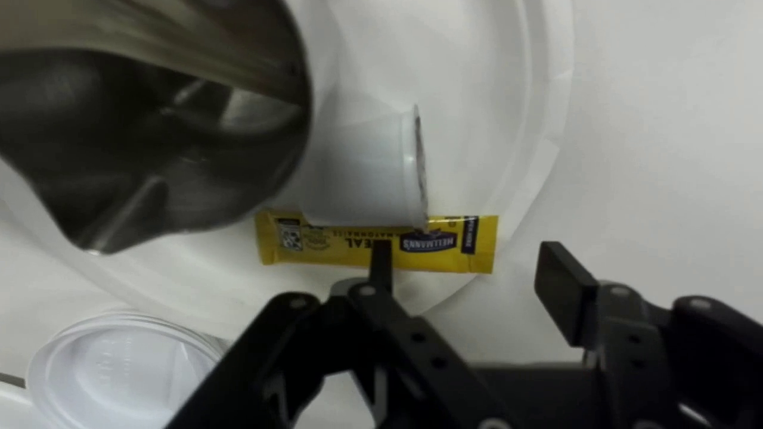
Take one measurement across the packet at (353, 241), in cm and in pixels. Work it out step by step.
Physical size ≈ 10.7 cm
Edge pixels: (256, 239), (495, 245)
Apparent size = sqrt((495 - 256)^2 + (245 - 239)^2) = 239 px
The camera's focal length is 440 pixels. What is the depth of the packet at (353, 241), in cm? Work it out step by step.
Depth = focal length * physical size / apparent size = 440 * 10.7 / 239 = 19.7 cm
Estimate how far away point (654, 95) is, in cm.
19.0
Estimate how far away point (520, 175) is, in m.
0.184
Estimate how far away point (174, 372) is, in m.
0.227
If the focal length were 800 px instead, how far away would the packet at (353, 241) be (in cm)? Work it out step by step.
Depth = focal length * physical size / apparent size = 800 * 10.7 / 239 = 35.8 cm
